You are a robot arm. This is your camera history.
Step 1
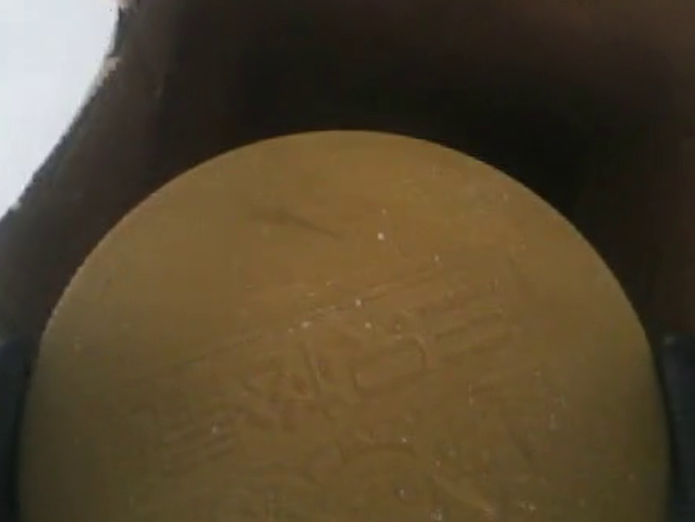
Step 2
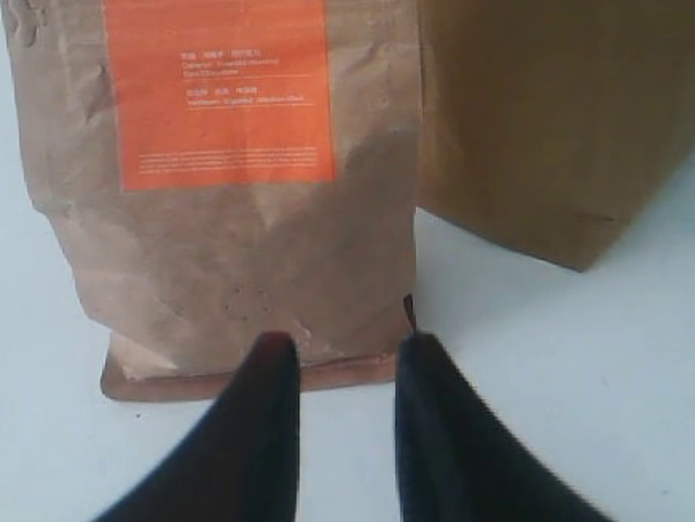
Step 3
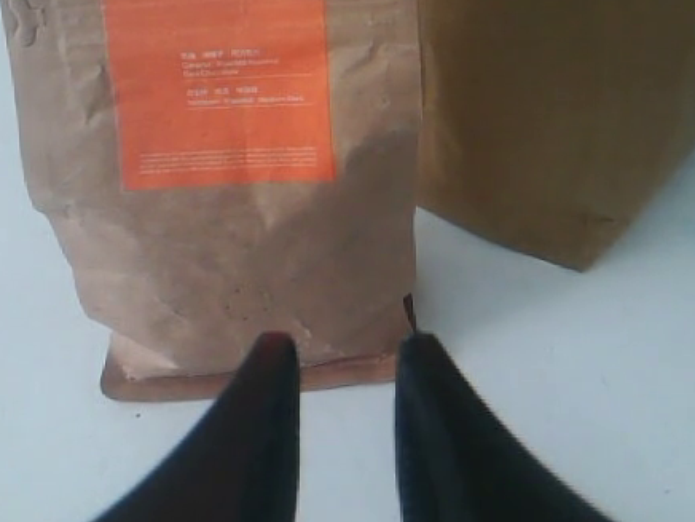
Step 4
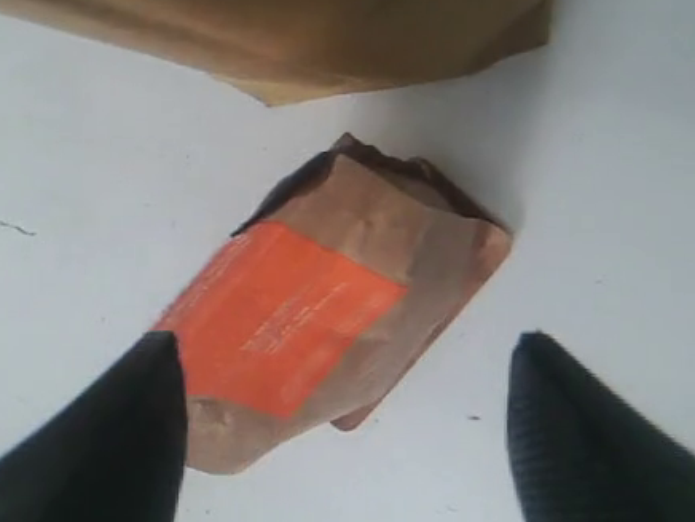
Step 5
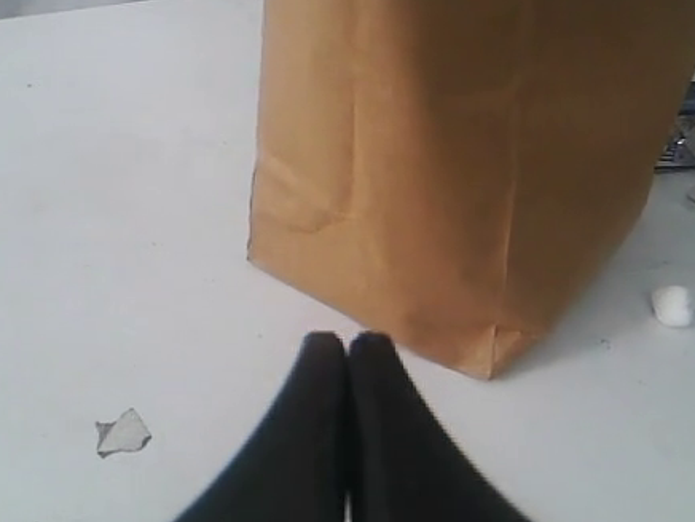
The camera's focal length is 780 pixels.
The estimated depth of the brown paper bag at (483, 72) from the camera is 289 millimeters.
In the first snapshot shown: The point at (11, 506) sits 109 millimeters from the camera.
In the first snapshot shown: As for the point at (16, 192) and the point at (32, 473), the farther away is the point at (16, 192).
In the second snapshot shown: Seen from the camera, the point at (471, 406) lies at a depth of 96 millimeters.
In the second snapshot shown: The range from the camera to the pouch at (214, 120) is 235 millimeters.
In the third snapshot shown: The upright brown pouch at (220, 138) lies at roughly 237 millimeters from the camera.
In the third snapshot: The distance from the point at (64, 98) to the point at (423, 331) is 167 millimeters.
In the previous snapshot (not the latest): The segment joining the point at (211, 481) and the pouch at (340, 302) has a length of 191 millimeters.
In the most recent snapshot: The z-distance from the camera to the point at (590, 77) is 315 millimeters.
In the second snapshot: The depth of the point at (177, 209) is 245 millimeters.
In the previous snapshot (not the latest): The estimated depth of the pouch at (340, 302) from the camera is 266 millimeters.
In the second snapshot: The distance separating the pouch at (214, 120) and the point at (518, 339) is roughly 156 millimeters.
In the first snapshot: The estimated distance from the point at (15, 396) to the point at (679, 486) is 90 millimeters.
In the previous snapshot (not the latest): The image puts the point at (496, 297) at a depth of 362 millimeters.
